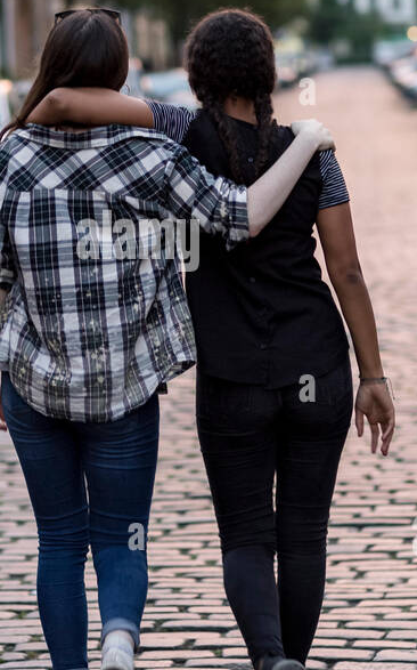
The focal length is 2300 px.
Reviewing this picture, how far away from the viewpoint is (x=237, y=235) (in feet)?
16.7

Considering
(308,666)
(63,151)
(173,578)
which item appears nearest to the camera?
(63,151)

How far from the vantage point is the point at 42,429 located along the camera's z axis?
17.6 ft

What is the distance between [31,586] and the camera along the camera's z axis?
24.9 ft

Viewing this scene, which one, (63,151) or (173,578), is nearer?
(63,151)

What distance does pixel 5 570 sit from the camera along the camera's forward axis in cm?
785

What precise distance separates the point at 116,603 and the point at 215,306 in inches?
29.9

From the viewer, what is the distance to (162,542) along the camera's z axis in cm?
833

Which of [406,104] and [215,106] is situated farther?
[406,104]

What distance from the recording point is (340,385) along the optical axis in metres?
5.32

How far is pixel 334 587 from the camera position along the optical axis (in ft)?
24.5

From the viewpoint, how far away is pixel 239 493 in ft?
17.7

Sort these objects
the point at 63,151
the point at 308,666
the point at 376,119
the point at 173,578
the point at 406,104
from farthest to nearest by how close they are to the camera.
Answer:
the point at 406,104
the point at 376,119
the point at 173,578
the point at 308,666
the point at 63,151

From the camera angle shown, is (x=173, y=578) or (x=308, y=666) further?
(x=173, y=578)

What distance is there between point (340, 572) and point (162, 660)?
1298 millimetres

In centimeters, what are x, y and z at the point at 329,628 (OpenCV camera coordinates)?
(36, 87, 687)

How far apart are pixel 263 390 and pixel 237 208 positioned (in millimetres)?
447

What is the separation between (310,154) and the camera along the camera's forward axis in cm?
512

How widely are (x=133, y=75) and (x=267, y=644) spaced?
118 ft

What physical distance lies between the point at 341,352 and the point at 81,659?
0.97 meters

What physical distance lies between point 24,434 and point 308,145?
959 mm

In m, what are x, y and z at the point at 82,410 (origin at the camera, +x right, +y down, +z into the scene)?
(-0.29, 0.17, 5.26)

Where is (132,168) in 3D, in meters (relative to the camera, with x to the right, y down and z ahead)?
(-0.17, -0.38, 5.19)
